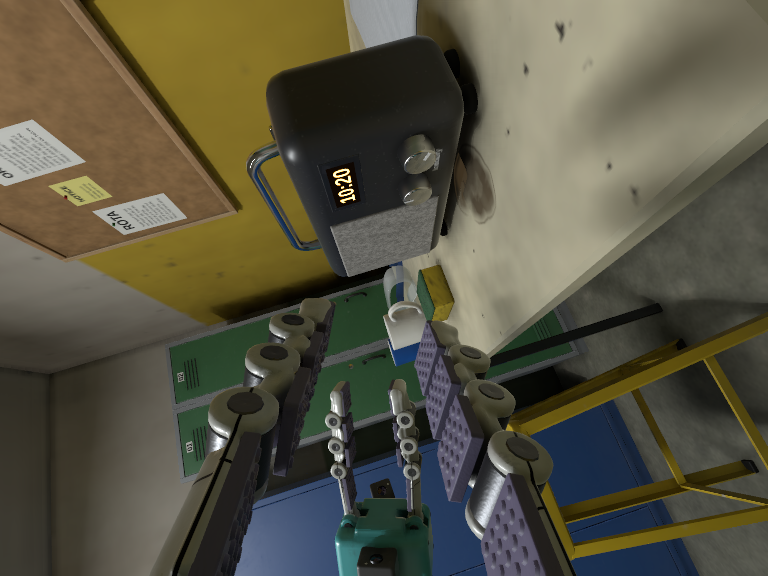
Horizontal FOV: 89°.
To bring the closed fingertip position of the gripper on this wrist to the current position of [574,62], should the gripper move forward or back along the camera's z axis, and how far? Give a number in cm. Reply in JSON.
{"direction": "forward", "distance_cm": 3.6}

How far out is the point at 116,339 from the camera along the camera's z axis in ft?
6.791

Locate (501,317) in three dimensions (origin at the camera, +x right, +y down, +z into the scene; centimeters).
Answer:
(11.8, 3.0, 39.3)

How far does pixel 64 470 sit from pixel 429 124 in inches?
105.52

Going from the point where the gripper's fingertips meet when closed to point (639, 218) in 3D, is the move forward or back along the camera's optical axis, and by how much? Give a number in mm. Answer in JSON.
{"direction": "forward", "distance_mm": 28}

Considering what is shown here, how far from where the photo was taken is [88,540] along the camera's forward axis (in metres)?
1.940

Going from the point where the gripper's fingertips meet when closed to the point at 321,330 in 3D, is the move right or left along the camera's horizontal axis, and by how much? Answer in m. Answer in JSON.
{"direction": "left", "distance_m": 0.019}

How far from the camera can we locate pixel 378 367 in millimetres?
1712

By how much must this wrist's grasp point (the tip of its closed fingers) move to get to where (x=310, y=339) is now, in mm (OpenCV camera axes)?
(-21, -9, -22)

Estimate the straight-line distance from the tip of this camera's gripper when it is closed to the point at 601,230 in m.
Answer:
0.138

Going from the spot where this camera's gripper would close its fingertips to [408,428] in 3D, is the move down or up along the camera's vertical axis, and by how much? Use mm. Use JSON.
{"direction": "down", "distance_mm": 95}

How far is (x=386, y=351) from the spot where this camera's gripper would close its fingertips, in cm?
160.6

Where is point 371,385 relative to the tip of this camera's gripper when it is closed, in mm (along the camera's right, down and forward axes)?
(-51, 394, 1540)

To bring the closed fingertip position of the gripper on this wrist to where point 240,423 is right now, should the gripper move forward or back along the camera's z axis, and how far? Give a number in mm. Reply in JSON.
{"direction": "back", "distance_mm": 66}

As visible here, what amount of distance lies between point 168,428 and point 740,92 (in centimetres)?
248.5

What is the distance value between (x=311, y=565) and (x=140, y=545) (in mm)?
1045

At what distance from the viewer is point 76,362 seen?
2191 mm

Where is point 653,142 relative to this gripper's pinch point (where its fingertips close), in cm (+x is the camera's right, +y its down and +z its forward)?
(10.9, -8.3, 0.6)

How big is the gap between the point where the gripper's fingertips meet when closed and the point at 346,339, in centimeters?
163.3

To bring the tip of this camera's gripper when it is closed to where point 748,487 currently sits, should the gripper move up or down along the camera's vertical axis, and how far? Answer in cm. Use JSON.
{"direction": "down", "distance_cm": 53.0}
